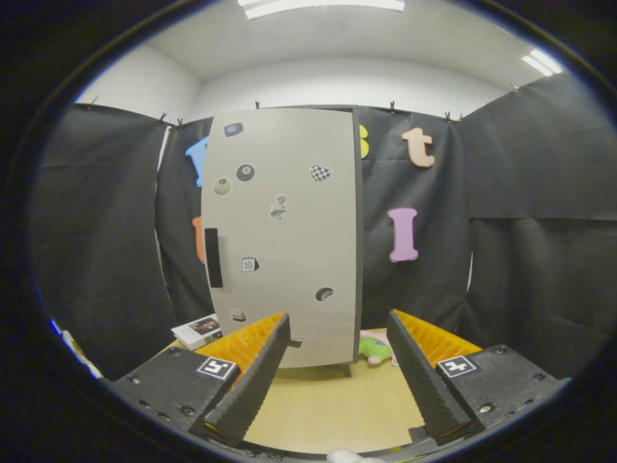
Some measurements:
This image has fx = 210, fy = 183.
How far is point (493, 262) located from point (382, 184)? Report lengths in meters. Answer in a sentence.
distance from point (493, 262) to point (382, 184) is roughly 0.79 metres
Straight-line distance, point (423, 247) to point (434, 276)? Report lengths in meters. Answer in a sentence.
The distance of point (423, 247) from point (434, 276) is about 0.21 metres.
Depth estimate for point (382, 184), please. Report lengths in meters. Answer in a sentence.
The range from the camera to point (382, 184) is 1.01 metres.
how far away is point (253, 217) from point (164, 170)
Report lengths in meters. Answer in a sentence.
The direct distance between point (164, 170) and point (253, 217) works out to 1.07 metres.
Need the farther of point (423, 247) and point (351, 253) from the camera. Answer in a sentence.
Out of point (423, 247) and point (351, 253), the one further from the camera is point (423, 247).
From this vantage point, how far off is point (164, 170)? Report lengths in meters. Answer in a sentence.
Point (164, 170) lies at roughly 1.05 metres from the camera.
Which is the more distant of point (253, 217) and point (434, 276)? Answer in a sentence.
Of point (253, 217) and point (434, 276), the one farther from the camera is point (434, 276).
how far away is point (493, 262) from the camera in this shot
Report lengths in meters. Answer in a sentence.
Seen from the camera, point (493, 262) lies at a depth of 0.79 metres.
